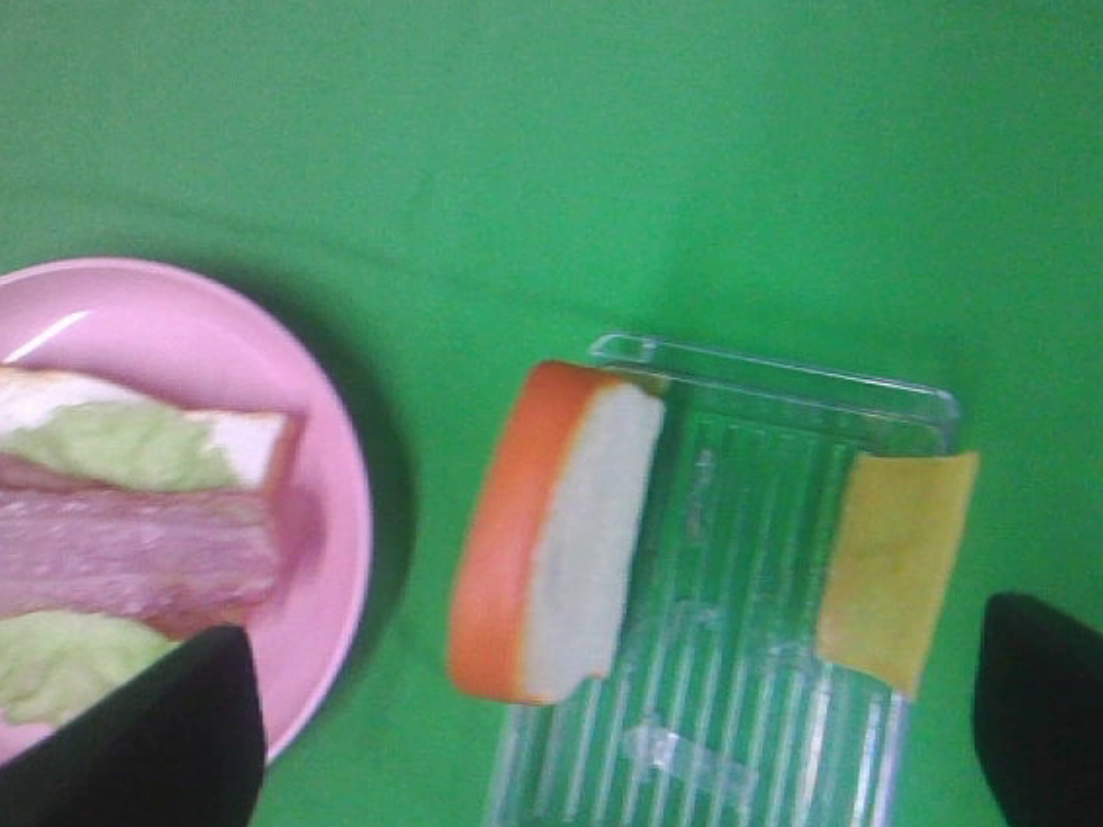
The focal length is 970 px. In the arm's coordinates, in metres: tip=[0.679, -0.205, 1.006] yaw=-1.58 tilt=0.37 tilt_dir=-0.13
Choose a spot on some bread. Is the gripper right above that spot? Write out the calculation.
Bread: at (563, 530)
Where the gripper would land: (563, 542)
Gap right in the picture ~ 0.000 m
Gap up in the picture ~ 0.002 m
Picture right, in the arm's axes = (cos(yaw), sin(yaw)) = (cos(-1.58), sin(-1.58)) = (-0.009, -1.000)
Picture up, in the arm's axes = (-sin(yaw), cos(yaw)) = (1.000, -0.009)
Move = gap right * picture right + gap up * picture up = 0.000 * (-0.009, -1.000) + 0.002 * (1.000, -0.009) = (0.002, 0.000) m
New position = tip + move = (0.679, -0.205) + (0.002, 0.000) = (0.681, -0.205) m
Distance to move = sqrt(0.002**2 + 0.000**2) = 0.002 m
Lined up (within 0.02 m)? 0.002 < 0.02, so yes
